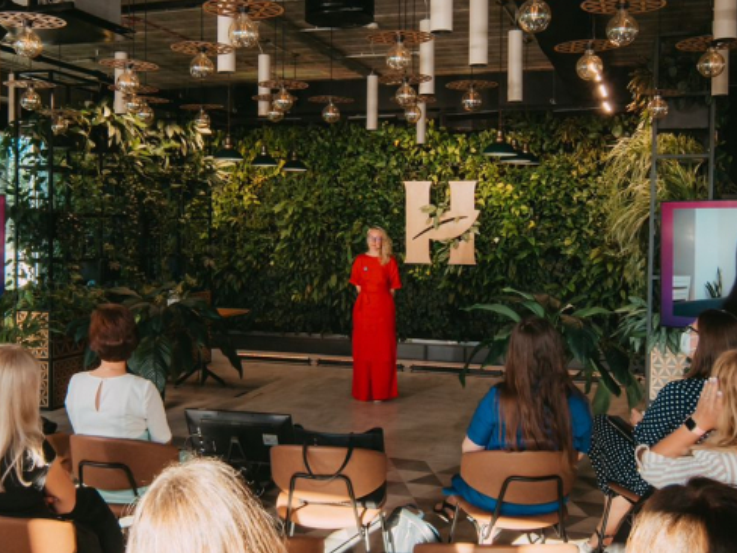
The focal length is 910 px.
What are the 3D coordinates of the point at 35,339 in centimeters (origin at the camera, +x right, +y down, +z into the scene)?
(-286, 54, 775)

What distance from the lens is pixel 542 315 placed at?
4.90m

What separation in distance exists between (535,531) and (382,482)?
673mm

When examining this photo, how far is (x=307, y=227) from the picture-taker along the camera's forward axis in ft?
41.6

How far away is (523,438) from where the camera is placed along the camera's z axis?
3789mm

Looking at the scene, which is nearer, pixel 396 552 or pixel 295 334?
pixel 396 552

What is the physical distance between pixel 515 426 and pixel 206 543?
2.52 metres

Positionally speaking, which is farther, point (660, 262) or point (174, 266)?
point (174, 266)

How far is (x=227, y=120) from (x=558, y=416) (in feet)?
30.4

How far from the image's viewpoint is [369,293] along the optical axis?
920 centimetres

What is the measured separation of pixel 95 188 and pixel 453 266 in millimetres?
5306

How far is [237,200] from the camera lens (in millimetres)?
12975

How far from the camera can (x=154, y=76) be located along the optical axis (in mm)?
12738

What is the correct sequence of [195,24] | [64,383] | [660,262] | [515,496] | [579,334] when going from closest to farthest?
[515,496] → [579,334] → [660,262] → [64,383] → [195,24]

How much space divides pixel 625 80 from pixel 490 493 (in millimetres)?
8019

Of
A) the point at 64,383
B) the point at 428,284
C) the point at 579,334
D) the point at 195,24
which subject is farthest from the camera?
the point at 428,284

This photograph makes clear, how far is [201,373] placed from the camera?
32.5 feet

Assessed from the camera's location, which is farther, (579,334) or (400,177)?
(400,177)

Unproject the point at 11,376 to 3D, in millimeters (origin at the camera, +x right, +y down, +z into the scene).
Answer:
(-1164, 329, 2935)

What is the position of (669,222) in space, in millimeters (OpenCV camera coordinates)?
(1907, -336, 5846)

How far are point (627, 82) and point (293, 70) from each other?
448 cm

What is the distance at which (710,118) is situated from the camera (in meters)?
6.70

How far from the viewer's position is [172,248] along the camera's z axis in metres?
10.6
